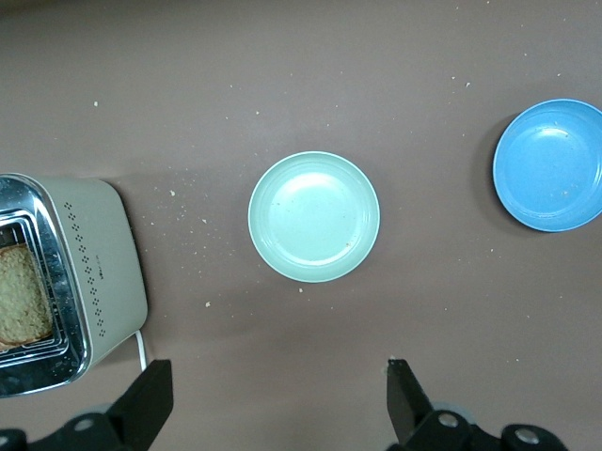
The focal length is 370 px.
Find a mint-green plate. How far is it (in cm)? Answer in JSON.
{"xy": [313, 216], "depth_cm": 57.0}
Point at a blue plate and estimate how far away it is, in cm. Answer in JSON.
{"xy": [550, 164], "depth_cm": 55.9}
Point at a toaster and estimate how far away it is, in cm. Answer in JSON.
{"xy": [99, 254], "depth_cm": 46.1}
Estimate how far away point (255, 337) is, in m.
0.595
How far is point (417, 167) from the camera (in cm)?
56.9
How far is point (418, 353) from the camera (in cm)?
60.0
